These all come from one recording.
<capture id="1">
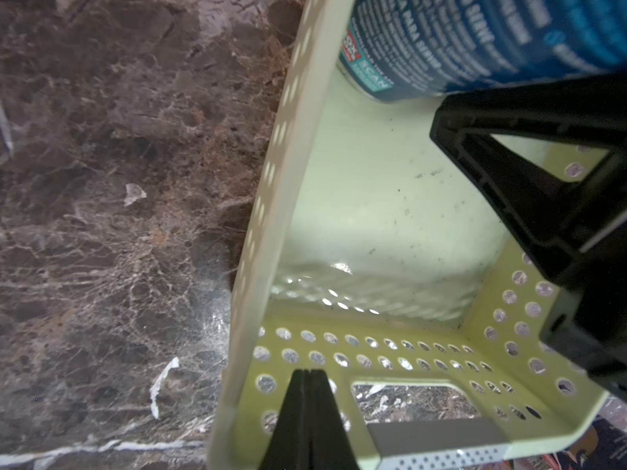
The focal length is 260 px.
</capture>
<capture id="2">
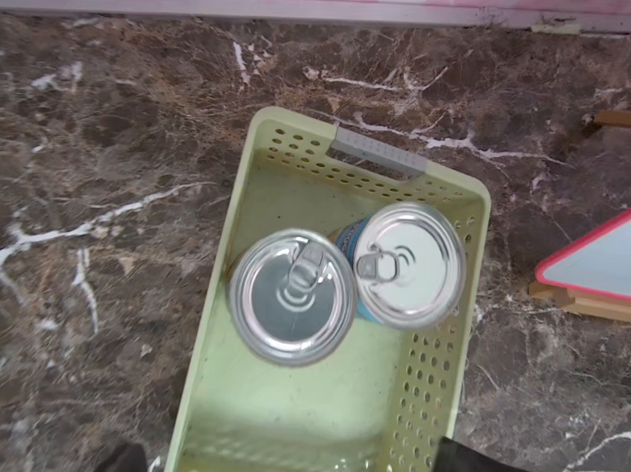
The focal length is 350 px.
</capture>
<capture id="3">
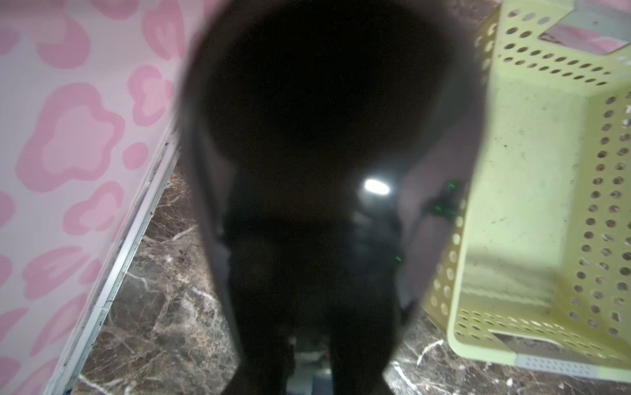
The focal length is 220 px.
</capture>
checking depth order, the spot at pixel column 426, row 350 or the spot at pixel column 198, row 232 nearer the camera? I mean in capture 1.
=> spot at pixel column 198, row 232
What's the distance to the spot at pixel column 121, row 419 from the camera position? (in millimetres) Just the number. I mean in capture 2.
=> 284
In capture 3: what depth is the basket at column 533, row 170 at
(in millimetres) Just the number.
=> 273
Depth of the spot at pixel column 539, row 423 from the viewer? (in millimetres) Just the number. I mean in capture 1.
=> 153
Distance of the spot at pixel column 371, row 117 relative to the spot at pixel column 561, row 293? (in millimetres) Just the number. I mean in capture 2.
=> 249
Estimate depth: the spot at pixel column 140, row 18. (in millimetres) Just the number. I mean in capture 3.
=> 195
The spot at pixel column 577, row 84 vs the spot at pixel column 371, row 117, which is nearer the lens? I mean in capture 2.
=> spot at pixel column 371, row 117
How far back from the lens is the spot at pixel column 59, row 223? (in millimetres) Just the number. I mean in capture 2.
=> 291
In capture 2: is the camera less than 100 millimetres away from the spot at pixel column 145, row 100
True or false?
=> False.
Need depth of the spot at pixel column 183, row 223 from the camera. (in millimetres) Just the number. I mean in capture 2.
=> 319
